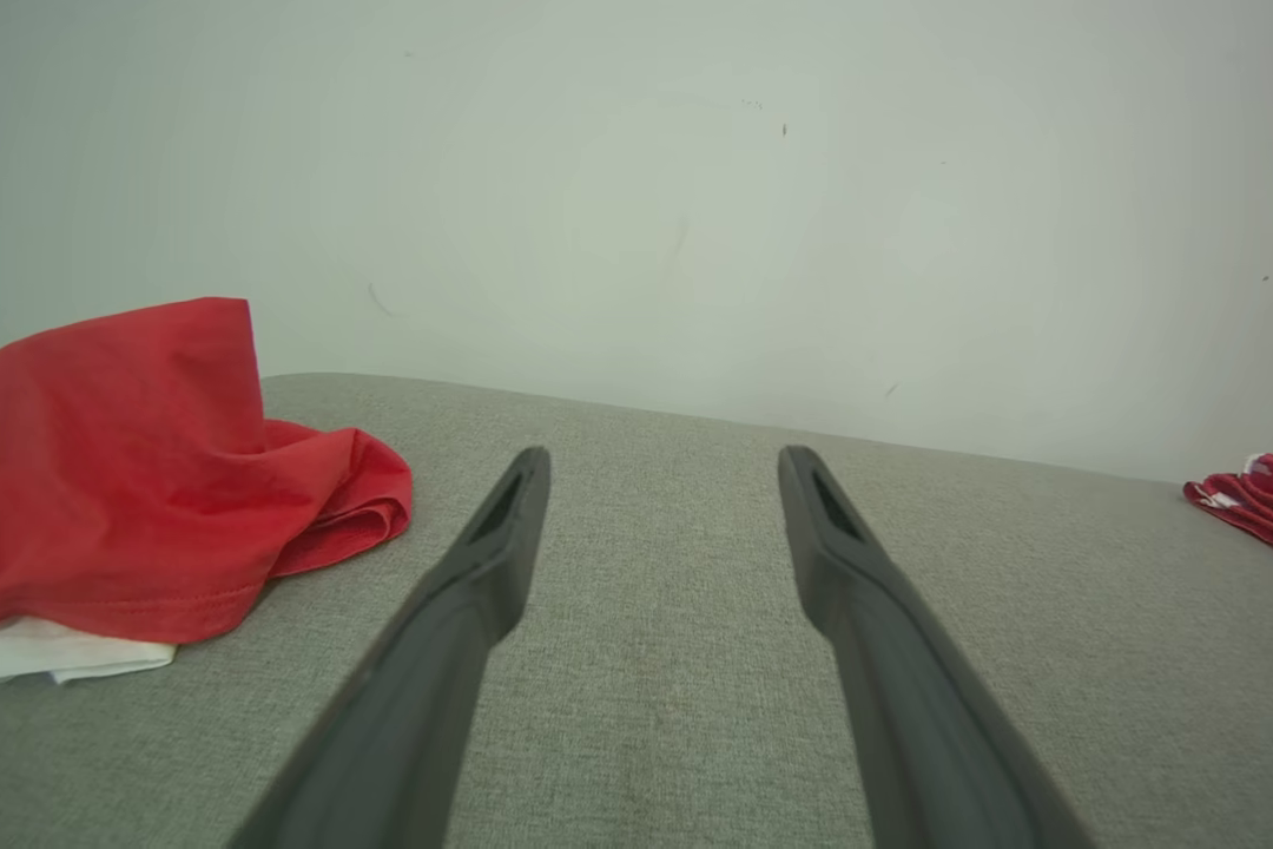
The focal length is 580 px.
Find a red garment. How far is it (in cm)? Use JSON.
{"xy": [156, 499], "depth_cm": 21.1}
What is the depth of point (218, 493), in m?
0.22
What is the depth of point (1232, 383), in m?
0.60
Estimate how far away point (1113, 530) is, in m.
0.37
